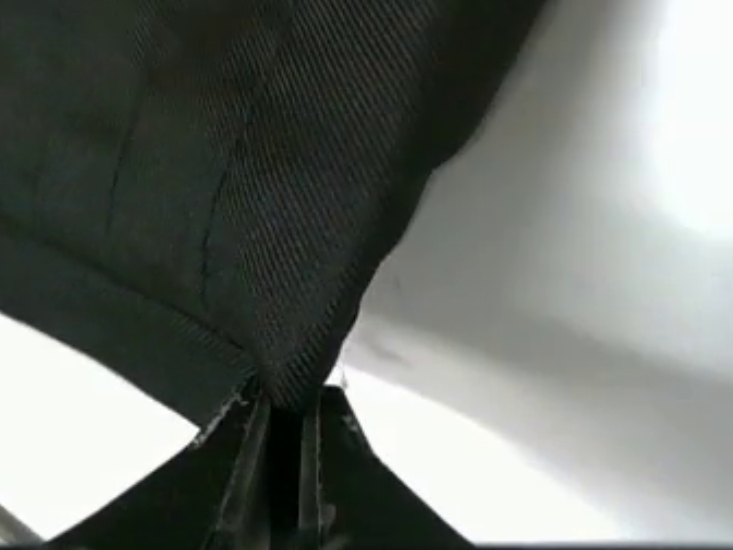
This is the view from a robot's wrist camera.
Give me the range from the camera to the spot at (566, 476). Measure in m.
0.203m

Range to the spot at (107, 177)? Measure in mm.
227mm

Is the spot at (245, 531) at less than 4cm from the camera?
no

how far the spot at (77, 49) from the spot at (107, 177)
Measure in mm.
36mm

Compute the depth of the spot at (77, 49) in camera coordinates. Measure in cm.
22.9cm

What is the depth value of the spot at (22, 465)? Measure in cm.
42.9cm

